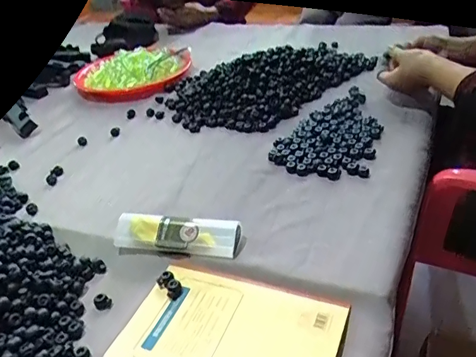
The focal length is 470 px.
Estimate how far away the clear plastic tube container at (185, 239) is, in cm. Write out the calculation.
Edges: (114, 231), (242, 239)
Actual span ≈ 15.1 cm
Span in pixels = sqrt((242 - 114)^2 + (239 - 231)^2) = 128 px
Depth = focal length * actual span / span in pixels = 470 * 15.1 / 128 = 55.4 cm
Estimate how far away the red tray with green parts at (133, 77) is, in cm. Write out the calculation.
Edges: (73, 82), (190, 67)
Actual span ≈ 25.9 cm
Span in pixels = sqrt((190 - 73)^2 + (82 - 67)^2) = 118 px
Depth = focal length * actual span / span in pixels = 470 * 25.9 / 118 = 103.2 cm
